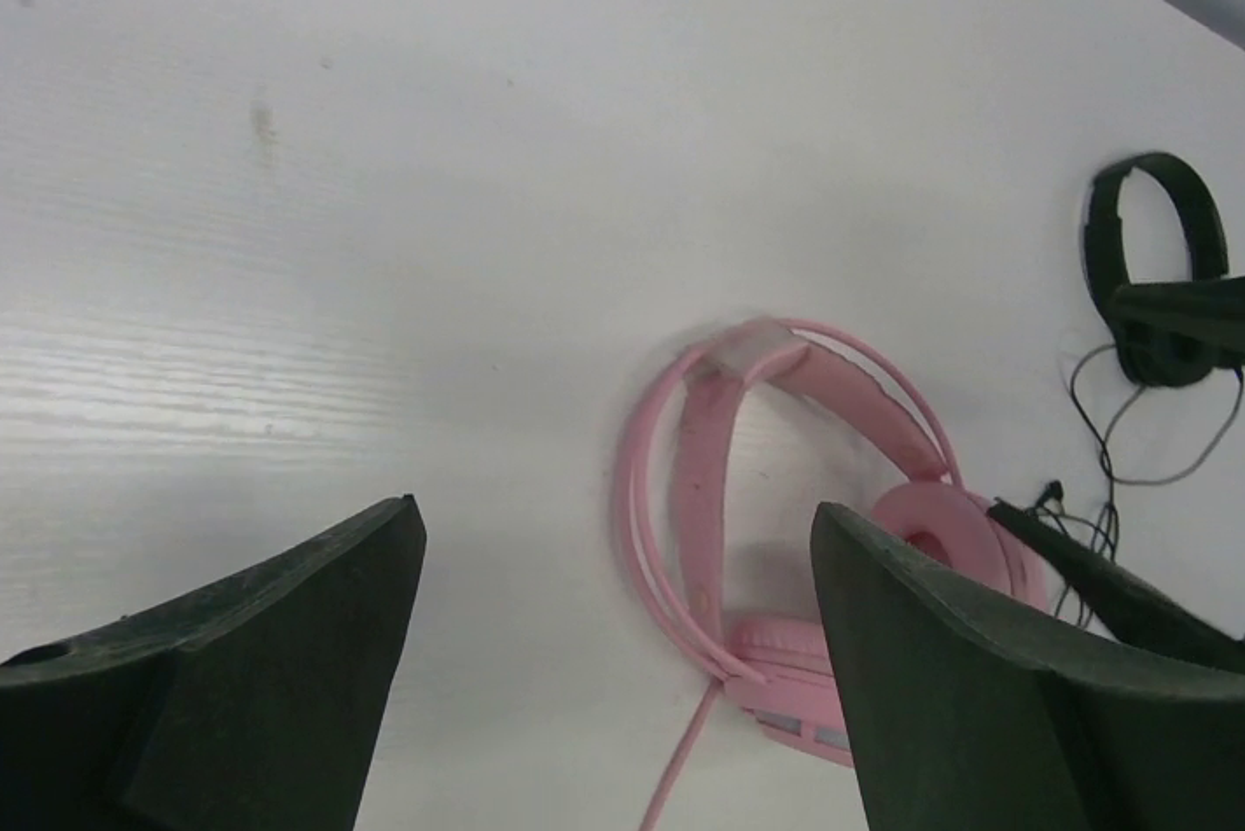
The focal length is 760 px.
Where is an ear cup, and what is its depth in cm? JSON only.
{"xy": [929, 515], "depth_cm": 36.7}
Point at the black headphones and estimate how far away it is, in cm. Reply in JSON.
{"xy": [1170, 359], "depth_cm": 54.1}
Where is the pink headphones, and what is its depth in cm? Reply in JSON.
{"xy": [770, 669], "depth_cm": 32.7}
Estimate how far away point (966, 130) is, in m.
0.48
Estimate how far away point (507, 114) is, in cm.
32.7
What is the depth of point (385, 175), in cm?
30.1
